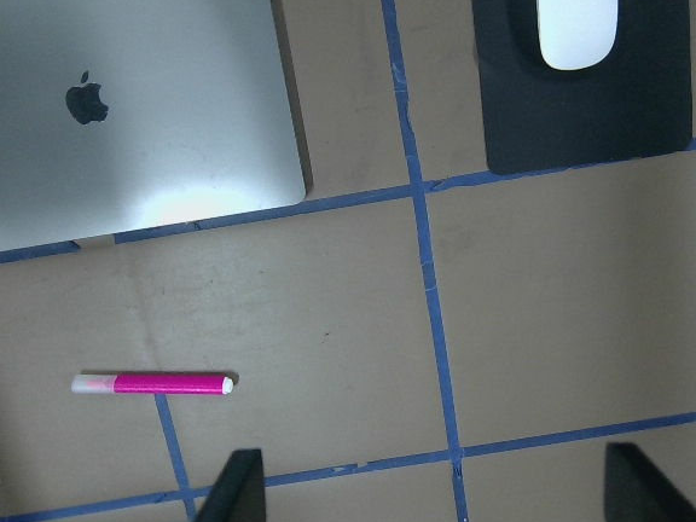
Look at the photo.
Q: To aim at the mouse, must I shift up or down in what my camera sees? Return JSON.
A: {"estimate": "up"}
Q: Tell me which way, left or right, the TCP should go for the mouse. Return JSON.
A: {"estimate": "right"}
Q: Determine the axial distance between the fingertips and the mouse. [centimeters] Return JSON.
A: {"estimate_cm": 27.2}
